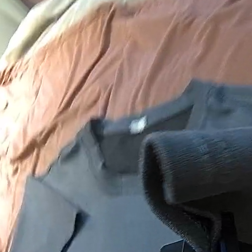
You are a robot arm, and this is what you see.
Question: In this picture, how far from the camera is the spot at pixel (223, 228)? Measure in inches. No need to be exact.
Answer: Approximately 4 in.

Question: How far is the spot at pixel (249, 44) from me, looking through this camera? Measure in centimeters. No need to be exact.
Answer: Roughly 30 cm from the viewpoint.

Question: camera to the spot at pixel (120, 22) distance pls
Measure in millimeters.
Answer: The camera is 664 mm from the spot at pixel (120, 22).

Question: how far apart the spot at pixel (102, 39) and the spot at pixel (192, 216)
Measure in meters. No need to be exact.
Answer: Close to 0.62 m.

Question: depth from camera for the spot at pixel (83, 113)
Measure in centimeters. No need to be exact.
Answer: 49 cm or so.

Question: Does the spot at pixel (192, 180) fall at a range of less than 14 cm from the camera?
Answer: Yes

